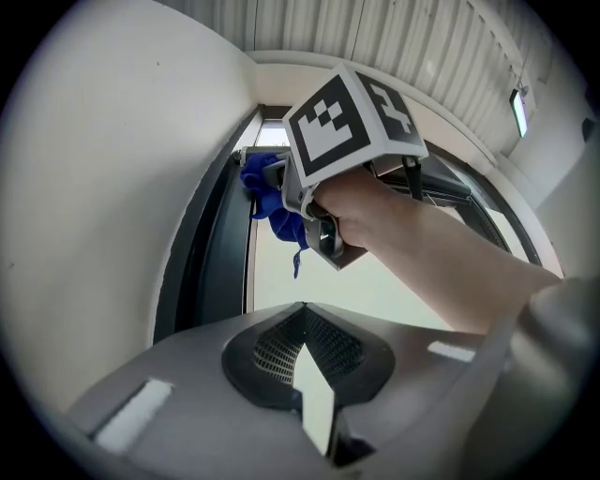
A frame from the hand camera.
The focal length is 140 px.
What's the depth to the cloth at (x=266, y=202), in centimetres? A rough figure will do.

It's roughly 19 cm from the lens.

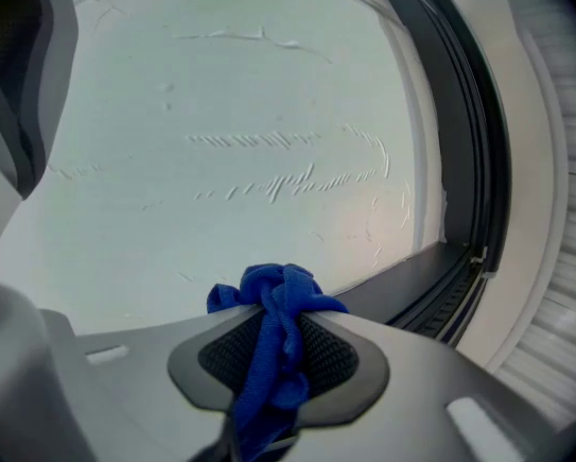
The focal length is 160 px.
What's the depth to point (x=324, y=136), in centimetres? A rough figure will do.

It's roughly 12 cm from the lens.

